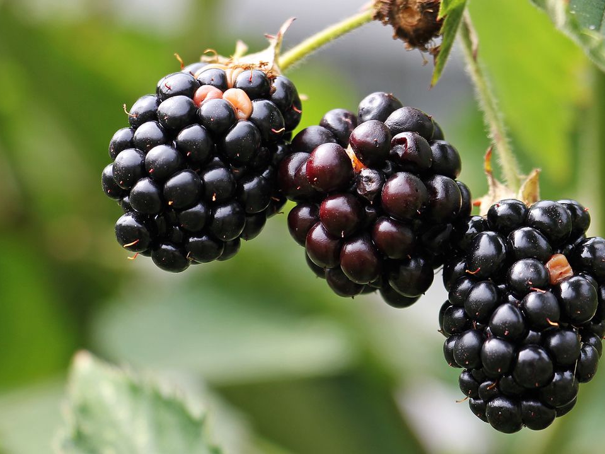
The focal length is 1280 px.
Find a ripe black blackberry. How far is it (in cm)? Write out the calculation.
Position in the image: (527, 310)
Endpoints: (510, 431), (541, 200)
Size in pixels = √((541 - 510)² + (431 - 200)²) = 233 px
Actual size ≈ 2.4 cm
Distance = focal length · actual size / size in pixels = 1280 · 2.4 / 233 = 13.2 cm
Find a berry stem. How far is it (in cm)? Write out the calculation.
Position in the image: (489, 106)
Endpoints: (466, 11), (516, 192)
Size in pixels = √((516 - 466)² + (192 - 11)²) = 188 px
Actual size ≈ 2.2 cm
Distance = focal length · actual size / size in pixels = 1280 · 2.2 / 188 = 15.0 cm
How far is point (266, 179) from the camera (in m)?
0.140
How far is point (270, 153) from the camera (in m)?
0.142
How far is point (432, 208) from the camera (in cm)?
13.5
